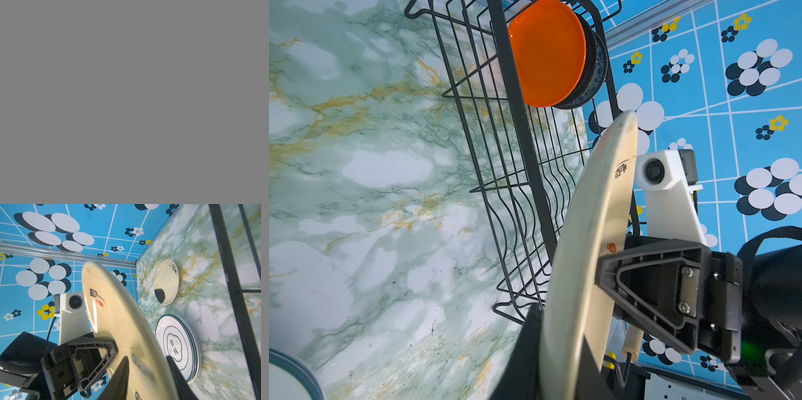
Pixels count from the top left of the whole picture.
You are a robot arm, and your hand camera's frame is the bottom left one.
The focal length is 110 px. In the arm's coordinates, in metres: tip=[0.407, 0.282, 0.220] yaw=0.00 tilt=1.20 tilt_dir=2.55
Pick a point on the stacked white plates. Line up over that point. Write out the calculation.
Stacked white plates: at (175, 344)
Where the gripper would land: (256, 338)
Error right in the picture ≈ -0.159 m
Error up in the picture ≈ -0.048 m
Picture right, in the arm's axes = (cos(yaw), sin(yaw)) = (cos(0.00), sin(0.00)) = (1.000, 0.000)
Picture up, in the arm's axes = (-sin(yaw), cos(yaw)) = (0.000, 1.000)
Move = error right · picture right + error up · picture up = -0.159 · (1.000, 0.000) + (-0.048) · (0.000, 1.000) = (-0.159, -0.048) m
Goal = tip + move = (0.407, 0.282) + (-0.159, -0.048) = (0.248, 0.234) m
Length of the move = √((-0.159)² + (-0.048)²) = 0.166 m
Lined up before the move (within 0.02 m)? 0.166 ≥ 0.02, so no
